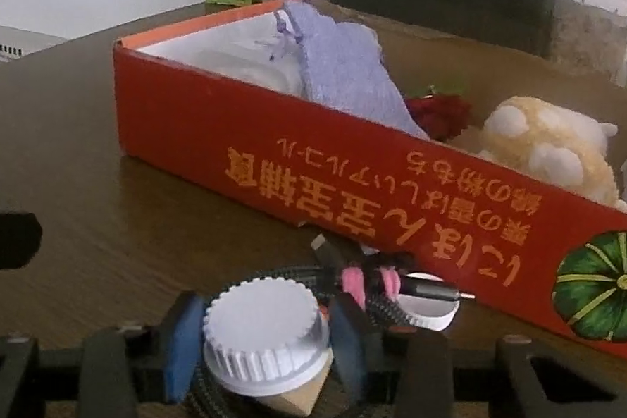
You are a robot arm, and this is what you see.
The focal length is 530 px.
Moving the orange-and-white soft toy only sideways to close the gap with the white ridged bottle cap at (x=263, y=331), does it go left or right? left
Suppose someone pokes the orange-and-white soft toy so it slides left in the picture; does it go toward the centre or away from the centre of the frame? toward the centre
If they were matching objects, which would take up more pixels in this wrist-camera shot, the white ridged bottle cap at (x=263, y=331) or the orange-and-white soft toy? the white ridged bottle cap
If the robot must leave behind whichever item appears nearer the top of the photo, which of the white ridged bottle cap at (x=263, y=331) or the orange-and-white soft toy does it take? the white ridged bottle cap
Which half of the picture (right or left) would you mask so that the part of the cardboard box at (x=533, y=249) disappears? right
